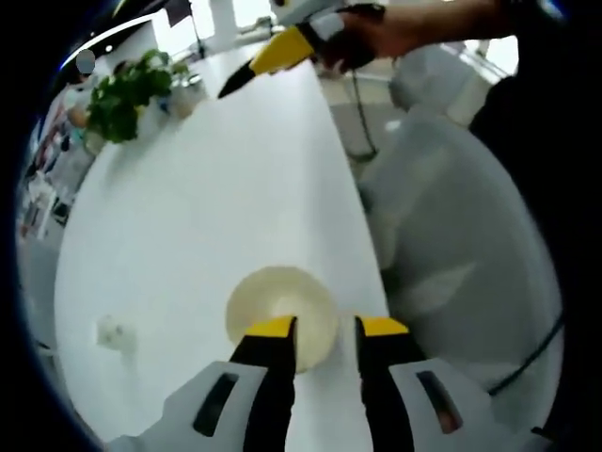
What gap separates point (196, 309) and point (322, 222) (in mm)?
208

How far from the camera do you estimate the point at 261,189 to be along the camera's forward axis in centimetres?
29.2

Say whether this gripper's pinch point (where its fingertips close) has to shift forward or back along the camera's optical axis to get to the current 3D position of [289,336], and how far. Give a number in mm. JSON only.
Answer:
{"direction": "back", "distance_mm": 35}

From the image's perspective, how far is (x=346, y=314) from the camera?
0.214 metres

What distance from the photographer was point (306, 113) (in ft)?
1.265

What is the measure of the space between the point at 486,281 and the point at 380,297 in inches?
4.90

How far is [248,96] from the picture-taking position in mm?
449

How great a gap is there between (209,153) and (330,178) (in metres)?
0.257

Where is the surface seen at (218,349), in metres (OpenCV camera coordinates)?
(-0.126, 0.145, 0.191)

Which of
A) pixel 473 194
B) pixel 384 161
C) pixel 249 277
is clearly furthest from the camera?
pixel 384 161

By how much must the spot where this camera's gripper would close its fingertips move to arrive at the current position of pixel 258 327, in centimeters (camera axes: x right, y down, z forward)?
(-3.1, 0.1, -2.9)

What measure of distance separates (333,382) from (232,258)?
0.198 metres

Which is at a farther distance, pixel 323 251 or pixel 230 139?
pixel 230 139

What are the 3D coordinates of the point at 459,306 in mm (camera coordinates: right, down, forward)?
(146, 79, 165)

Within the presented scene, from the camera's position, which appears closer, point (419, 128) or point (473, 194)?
point (473, 194)

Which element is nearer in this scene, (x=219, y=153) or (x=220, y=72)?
(x=219, y=153)

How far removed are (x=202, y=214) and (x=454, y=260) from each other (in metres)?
0.347

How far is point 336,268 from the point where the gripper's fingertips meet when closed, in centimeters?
11.5

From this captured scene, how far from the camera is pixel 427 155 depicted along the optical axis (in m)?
0.194

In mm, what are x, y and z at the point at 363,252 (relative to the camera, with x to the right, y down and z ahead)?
(52, 27, 246)

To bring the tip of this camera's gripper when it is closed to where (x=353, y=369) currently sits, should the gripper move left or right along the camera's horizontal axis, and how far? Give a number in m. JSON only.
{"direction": "right", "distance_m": 0.038}

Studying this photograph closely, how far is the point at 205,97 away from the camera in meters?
0.478

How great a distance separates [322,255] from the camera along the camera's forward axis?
9.66 inches

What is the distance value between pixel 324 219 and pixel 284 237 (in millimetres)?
58

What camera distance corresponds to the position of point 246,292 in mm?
121

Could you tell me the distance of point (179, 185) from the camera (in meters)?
0.306

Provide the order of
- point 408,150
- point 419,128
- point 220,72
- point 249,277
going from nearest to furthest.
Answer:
point 249,277
point 419,128
point 408,150
point 220,72
